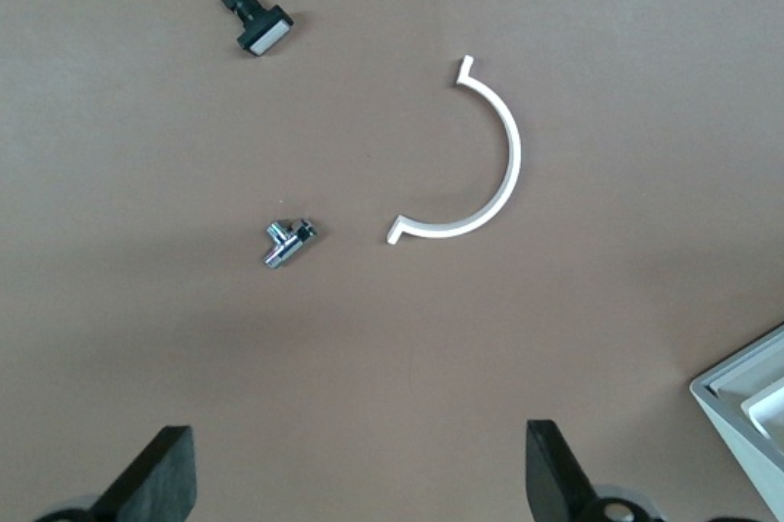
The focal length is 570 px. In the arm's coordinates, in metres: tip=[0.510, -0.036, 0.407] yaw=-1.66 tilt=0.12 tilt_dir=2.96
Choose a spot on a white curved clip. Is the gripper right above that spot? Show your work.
White curved clip: pixel (405, 224)
Where the gripper would land: (392, 200)
Gap right in the image ≈ 0.012 m
Gap up in the image ≈ -0.021 m
Image right, in the arm's axes = (cos(yaw), sin(yaw)) = (cos(-1.66), sin(-1.66)) = (-0.089, -0.996)
Image up, in the arm's axes = (-sin(yaw), cos(yaw)) = (0.996, -0.089)
Move = gap right × image right + gap up × image up = 0.012 × (-0.089, -0.996) + (-0.021) × (0.996, -0.089) = (-0.022, -0.010) m
Goal = tip + move = (0.510, -0.036) + (-0.022, -0.010) = (0.488, -0.046) m
Length of the move = √((-0.022)² + (-0.010)²) = 0.024 m
Lined up (within 0.02 m)? 0.024 ≥ 0.02, so no
